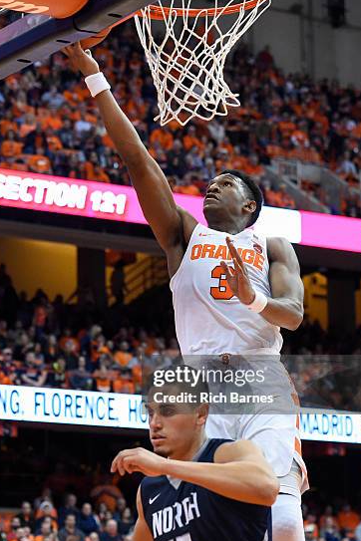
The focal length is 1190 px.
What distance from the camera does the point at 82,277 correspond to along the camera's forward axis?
20606 millimetres

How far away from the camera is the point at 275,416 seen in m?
4.61

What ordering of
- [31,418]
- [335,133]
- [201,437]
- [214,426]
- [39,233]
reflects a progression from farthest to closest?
[335,133] → [39,233] → [31,418] → [214,426] → [201,437]

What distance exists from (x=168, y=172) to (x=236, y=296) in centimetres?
1347

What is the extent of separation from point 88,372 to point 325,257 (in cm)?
533

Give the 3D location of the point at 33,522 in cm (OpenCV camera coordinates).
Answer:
(-169, 291, 1364)

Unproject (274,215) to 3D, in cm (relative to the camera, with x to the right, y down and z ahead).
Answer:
(137, -80, 1725)

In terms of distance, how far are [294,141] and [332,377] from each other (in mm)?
12412

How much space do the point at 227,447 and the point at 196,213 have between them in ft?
43.5

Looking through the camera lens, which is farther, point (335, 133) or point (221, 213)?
point (335, 133)

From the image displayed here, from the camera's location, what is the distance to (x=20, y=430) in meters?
18.8

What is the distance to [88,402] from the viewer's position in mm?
15288

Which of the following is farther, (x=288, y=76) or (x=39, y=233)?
(x=288, y=76)

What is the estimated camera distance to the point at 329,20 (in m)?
25.8

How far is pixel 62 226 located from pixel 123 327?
181 cm

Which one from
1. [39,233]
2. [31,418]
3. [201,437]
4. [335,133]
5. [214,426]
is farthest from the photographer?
[335,133]

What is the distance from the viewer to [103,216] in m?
16.3

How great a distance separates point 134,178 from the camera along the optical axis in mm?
4795

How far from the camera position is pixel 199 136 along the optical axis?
1930 cm

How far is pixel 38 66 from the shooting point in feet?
59.8

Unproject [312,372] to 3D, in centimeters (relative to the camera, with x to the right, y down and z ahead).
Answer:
(85, 66, 765)

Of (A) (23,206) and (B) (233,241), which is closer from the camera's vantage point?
(B) (233,241)

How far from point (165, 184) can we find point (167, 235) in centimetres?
21
